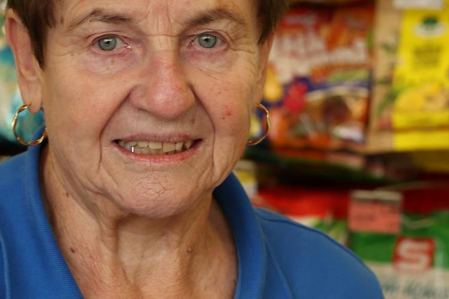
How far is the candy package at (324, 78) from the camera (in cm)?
265.2
